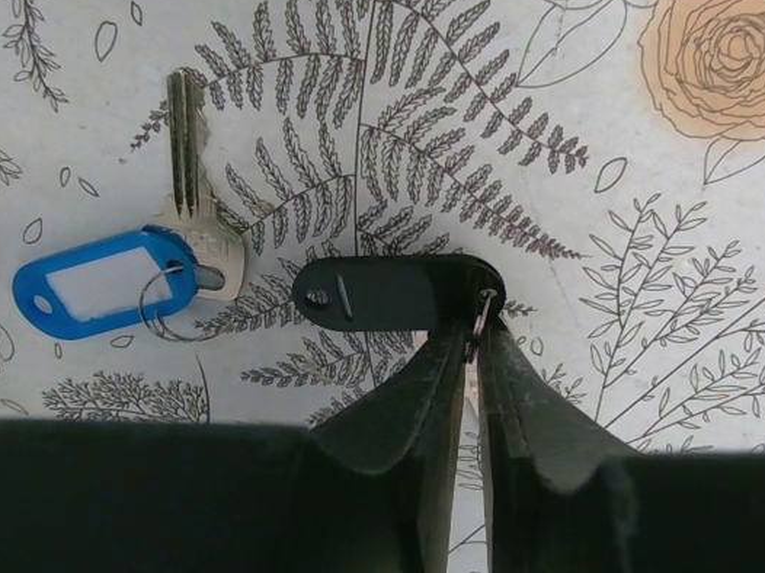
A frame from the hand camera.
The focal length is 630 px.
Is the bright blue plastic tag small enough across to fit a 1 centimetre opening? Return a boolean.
false
